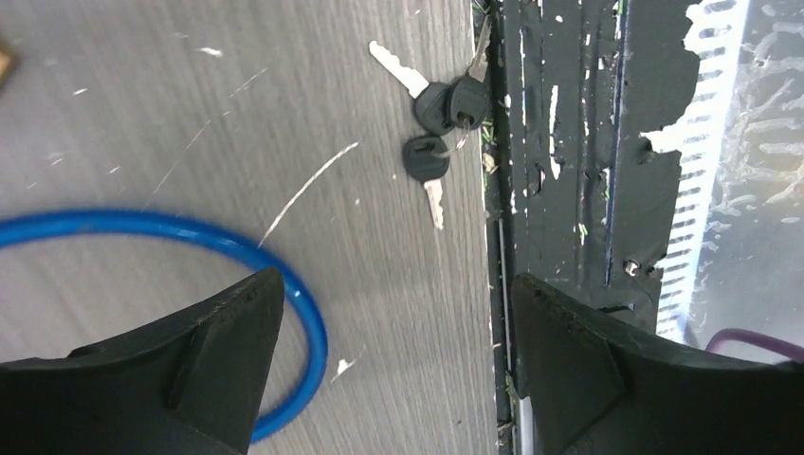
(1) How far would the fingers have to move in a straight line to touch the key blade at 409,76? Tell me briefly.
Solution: The Euclidean distance from the gripper fingertips to the key blade at 409,76 is 97 mm.
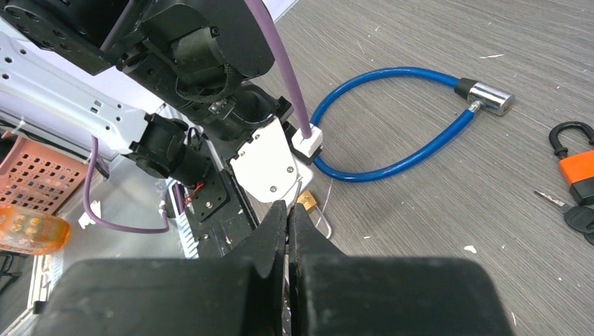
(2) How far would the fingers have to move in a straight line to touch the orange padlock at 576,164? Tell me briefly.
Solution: The Euclidean distance from the gripper fingertips to the orange padlock at 576,164 is 280 mm.
